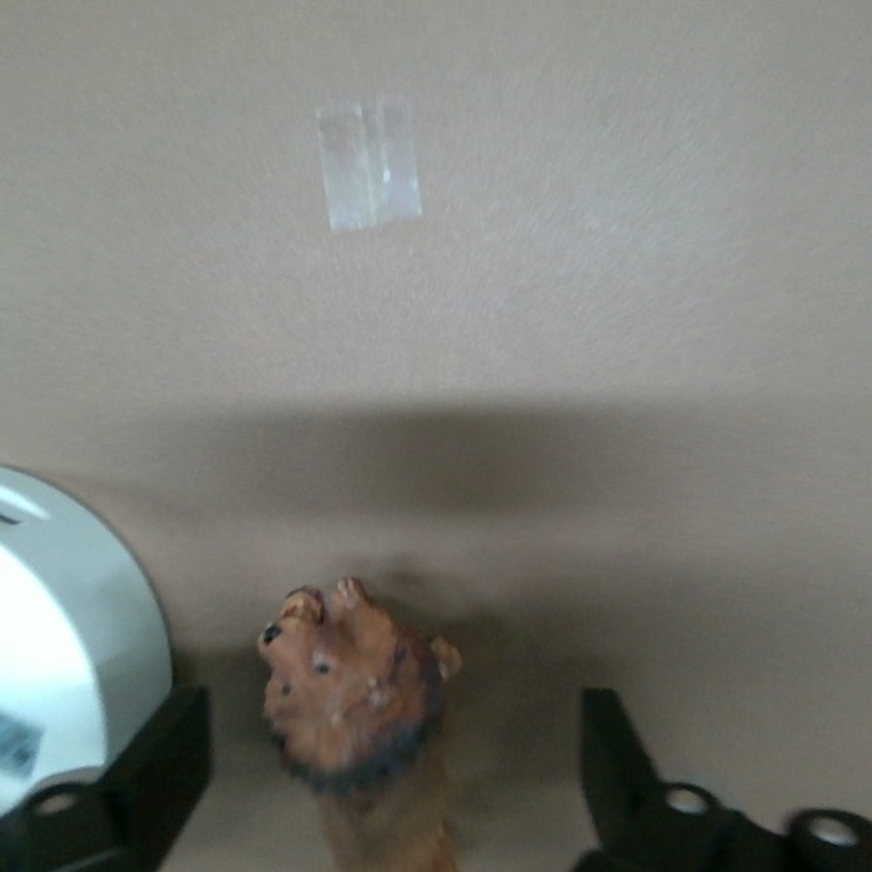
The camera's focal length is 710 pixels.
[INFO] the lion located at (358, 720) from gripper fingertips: 3.6 cm.
